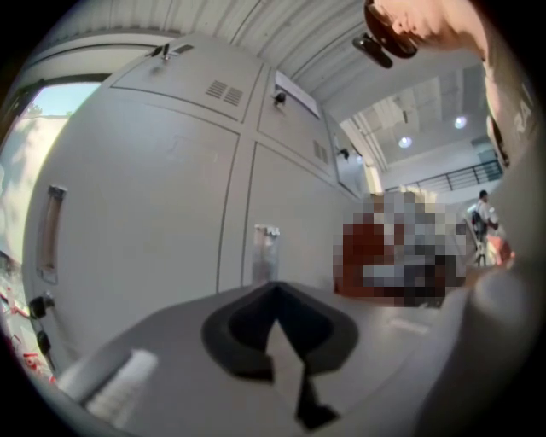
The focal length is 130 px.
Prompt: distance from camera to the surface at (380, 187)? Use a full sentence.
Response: The depth of the surface at (380, 187) is 466.0 cm.

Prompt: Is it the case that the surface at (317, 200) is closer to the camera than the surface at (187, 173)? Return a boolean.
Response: False

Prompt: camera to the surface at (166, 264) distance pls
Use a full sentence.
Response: The range from the camera to the surface at (166, 264) is 10.9 cm.

